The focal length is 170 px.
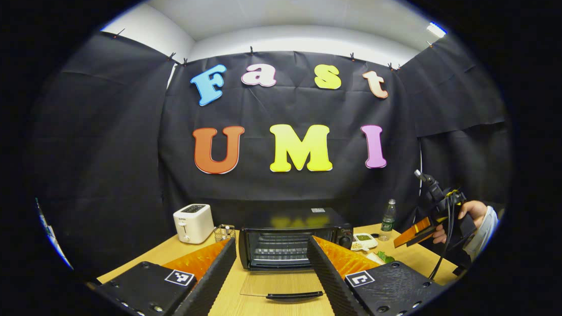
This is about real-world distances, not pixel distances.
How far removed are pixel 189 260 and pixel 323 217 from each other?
17.79 inches

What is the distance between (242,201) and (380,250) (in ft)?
2.247

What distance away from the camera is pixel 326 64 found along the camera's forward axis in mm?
941

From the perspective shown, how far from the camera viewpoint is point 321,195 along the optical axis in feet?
2.567

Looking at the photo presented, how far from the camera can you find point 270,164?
816 mm

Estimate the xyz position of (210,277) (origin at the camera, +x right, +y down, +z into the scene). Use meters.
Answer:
(-0.043, 0.083, 0.066)

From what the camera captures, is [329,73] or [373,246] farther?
[329,73]

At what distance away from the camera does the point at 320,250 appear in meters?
0.107

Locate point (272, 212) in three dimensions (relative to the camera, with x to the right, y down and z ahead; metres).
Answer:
(-0.031, 0.218, 0.542)

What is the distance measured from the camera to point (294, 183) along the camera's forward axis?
79.3 centimetres

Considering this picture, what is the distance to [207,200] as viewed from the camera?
77.4 centimetres

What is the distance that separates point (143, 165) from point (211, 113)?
0.530 metres

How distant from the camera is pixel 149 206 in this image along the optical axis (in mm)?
646

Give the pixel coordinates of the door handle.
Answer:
[293, 295]

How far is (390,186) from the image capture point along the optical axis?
2.586 feet

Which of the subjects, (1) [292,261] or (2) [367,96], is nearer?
(1) [292,261]

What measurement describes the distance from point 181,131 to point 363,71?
50.98 inches
